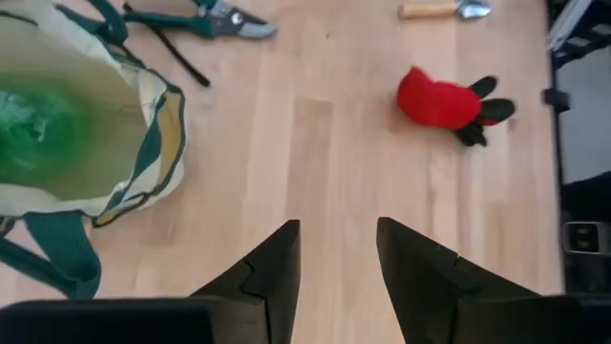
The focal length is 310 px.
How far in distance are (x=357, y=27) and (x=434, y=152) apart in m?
0.198

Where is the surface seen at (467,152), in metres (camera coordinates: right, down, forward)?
(0.224, -0.032, 0.432)

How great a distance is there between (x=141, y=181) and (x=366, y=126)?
272 mm

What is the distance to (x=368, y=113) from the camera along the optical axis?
39.8cm

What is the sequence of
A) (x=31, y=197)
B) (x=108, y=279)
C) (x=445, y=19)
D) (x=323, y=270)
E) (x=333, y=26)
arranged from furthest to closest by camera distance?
(x=445, y=19) > (x=333, y=26) > (x=323, y=270) > (x=108, y=279) > (x=31, y=197)

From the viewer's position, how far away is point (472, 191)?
42.3cm

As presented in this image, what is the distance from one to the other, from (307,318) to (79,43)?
315mm

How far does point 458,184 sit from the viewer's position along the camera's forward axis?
0.419 m

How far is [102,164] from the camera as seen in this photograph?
0.190 meters

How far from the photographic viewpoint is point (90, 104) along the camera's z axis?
0.199 meters

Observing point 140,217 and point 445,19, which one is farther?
point 445,19

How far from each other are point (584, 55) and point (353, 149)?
64.6 cm

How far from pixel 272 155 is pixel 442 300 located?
30.4 cm

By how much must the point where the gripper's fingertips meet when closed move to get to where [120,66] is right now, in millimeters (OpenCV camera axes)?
(-126, -86, 79)

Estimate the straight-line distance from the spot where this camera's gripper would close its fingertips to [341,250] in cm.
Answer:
26.1

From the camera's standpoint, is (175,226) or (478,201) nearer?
(175,226)

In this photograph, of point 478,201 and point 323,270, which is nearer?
point 323,270

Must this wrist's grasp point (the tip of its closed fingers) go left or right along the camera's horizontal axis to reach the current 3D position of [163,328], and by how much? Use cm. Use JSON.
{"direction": "left", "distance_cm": 2.7}

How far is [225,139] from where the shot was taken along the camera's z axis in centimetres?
34.4

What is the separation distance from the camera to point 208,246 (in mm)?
322

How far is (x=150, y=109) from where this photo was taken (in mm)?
191

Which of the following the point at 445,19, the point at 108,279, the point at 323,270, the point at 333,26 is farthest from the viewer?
the point at 445,19

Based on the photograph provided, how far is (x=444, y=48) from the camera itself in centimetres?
44.9

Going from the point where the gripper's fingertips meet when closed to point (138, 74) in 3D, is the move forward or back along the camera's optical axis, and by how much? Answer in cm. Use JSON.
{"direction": "forward", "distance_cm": 8.4}

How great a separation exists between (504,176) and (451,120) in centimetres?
14.1

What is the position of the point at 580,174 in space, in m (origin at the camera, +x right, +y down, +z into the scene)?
(0.444, -0.001, 0.497)

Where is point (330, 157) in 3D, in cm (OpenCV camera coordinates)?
(2.8, -2.2, 37.4)
